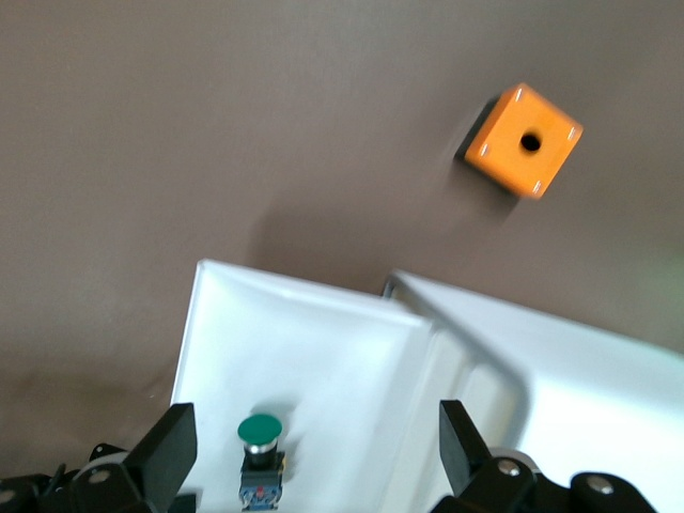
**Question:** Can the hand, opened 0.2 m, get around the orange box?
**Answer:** yes

